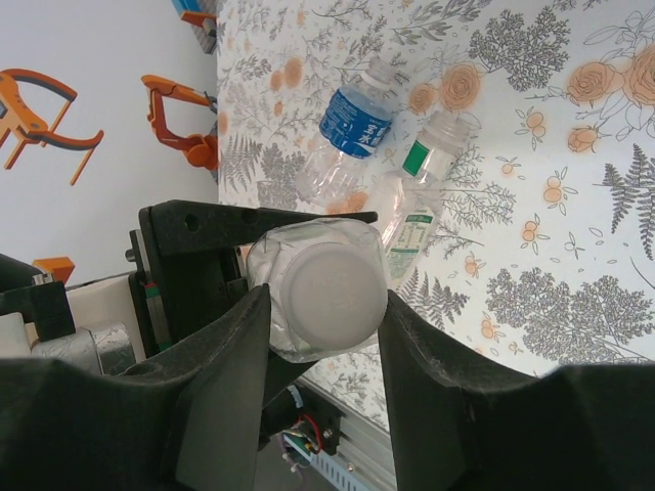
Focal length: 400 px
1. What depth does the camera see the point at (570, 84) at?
Approximately 295 mm.
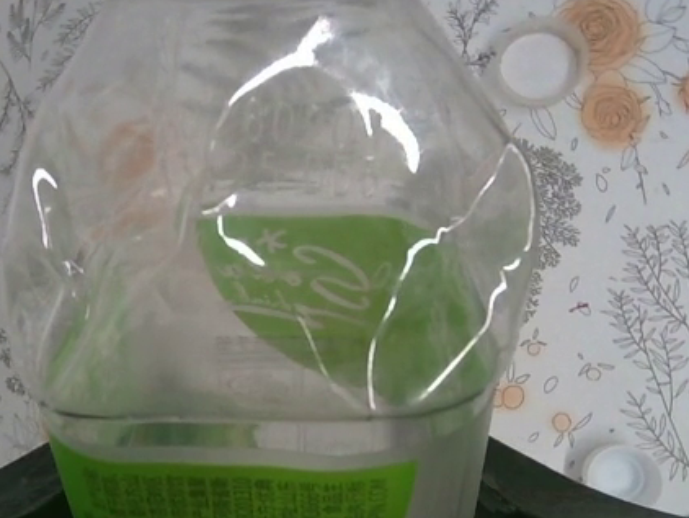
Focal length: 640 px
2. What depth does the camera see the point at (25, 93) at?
Approximately 355 mm.
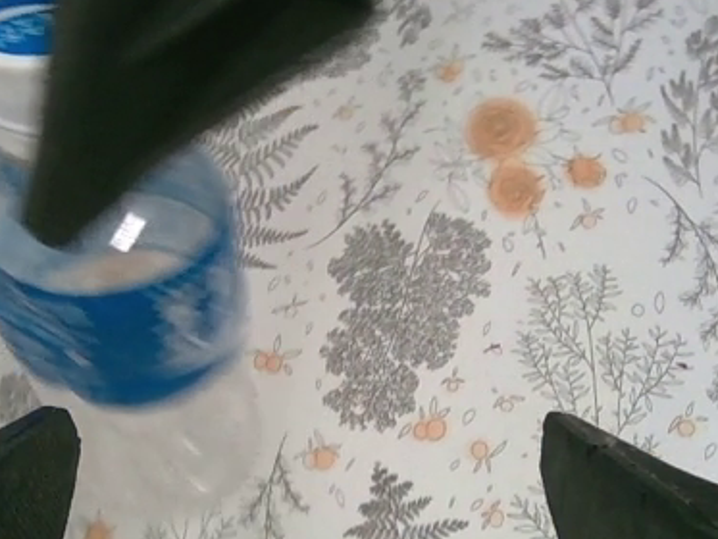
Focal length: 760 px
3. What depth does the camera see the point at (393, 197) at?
Approximately 445 mm.
